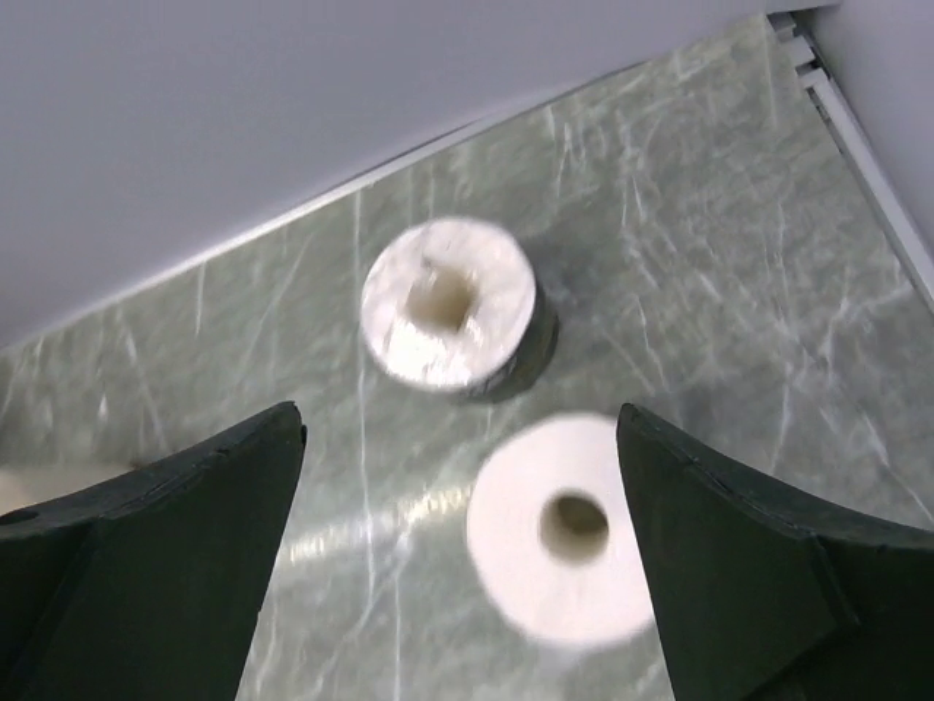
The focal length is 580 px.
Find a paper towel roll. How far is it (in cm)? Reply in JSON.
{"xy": [552, 546], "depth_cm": 28.5}
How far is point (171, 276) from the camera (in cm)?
49.2
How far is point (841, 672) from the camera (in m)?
0.061
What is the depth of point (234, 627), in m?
0.108
